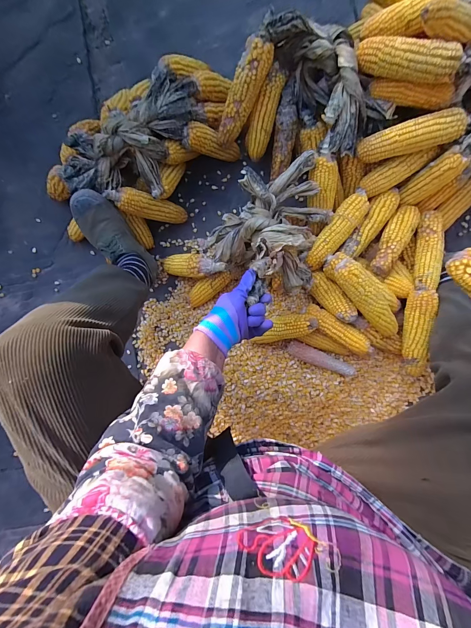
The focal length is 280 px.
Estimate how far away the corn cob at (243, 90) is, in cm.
60.8
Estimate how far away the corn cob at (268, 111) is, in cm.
64.4
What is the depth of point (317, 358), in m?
0.650
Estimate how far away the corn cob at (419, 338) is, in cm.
61.8
